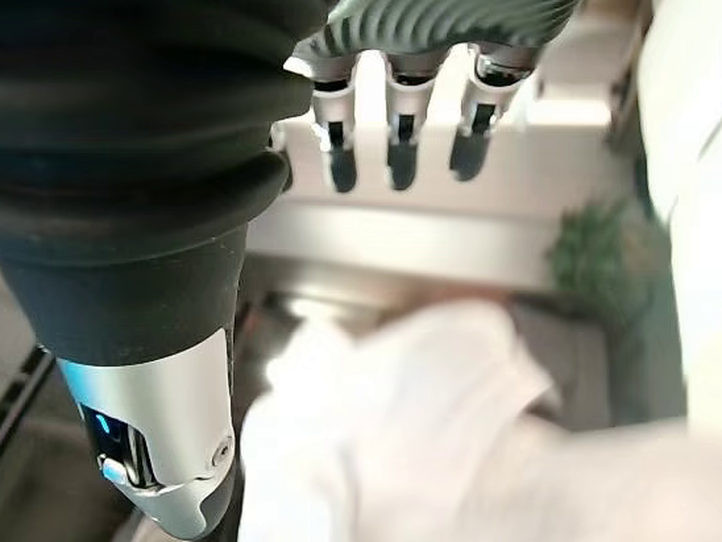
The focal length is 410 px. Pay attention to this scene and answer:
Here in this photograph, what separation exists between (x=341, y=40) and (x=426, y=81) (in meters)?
0.062

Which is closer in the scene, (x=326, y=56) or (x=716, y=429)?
(x=326, y=56)

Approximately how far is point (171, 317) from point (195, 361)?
1.3 cm

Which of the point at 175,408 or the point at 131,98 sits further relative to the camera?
the point at 175,408

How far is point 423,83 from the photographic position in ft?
0.514

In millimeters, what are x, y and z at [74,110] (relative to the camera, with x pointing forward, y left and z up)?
(43, 30, 17)

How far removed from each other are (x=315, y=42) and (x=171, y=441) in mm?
100

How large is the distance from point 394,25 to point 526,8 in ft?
0.093

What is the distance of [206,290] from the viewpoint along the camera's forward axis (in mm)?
70

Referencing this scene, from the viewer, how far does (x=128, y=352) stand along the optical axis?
6.9 cm

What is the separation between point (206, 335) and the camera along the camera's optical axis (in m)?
0.075

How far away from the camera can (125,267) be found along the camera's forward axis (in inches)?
2.33

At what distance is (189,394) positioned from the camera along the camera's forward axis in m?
0.079

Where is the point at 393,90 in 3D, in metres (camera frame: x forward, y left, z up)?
(0.162, -0.012, 0.068)

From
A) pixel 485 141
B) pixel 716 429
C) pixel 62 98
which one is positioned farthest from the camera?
pixel 716 429

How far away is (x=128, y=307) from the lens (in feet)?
0.208

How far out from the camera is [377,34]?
99 mm

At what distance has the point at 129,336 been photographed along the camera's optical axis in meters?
0.067

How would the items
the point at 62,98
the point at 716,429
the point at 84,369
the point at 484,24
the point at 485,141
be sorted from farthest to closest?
the point at 716,429 → the point at 485,141 → the point at 484,24 → the point at 84,369 → the point at 62,98

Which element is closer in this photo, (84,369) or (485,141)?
(84,369)

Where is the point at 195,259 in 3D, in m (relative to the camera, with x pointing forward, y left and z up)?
(0.065, 0.026, 0.002)

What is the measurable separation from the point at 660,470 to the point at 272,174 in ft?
0.974
